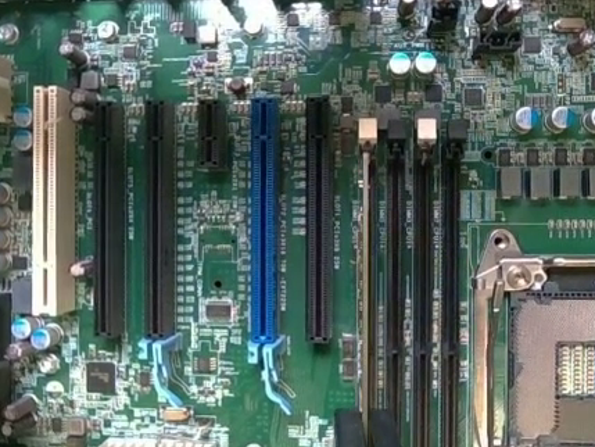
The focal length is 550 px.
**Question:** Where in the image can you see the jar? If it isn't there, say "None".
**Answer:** None

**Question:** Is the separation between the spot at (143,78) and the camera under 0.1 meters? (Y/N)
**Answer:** N

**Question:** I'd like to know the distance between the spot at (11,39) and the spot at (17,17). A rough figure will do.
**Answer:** 0.01 meters

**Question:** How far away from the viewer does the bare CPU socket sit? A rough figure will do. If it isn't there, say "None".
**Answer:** 0.20 meters

